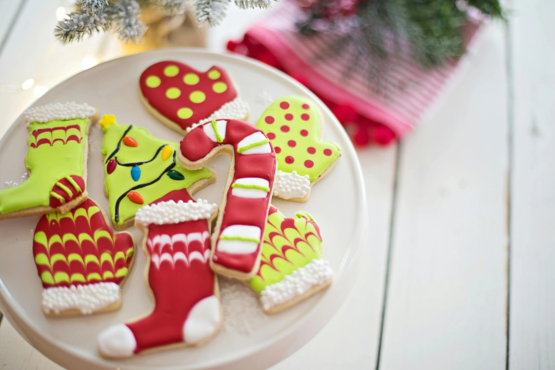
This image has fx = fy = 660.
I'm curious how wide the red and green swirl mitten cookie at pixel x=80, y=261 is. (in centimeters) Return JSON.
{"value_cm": 6.3}
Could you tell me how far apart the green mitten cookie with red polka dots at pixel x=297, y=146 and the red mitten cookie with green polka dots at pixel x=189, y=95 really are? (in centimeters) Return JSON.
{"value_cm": 8.2}
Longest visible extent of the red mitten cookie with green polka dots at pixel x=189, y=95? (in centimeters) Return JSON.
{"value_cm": 7.4}
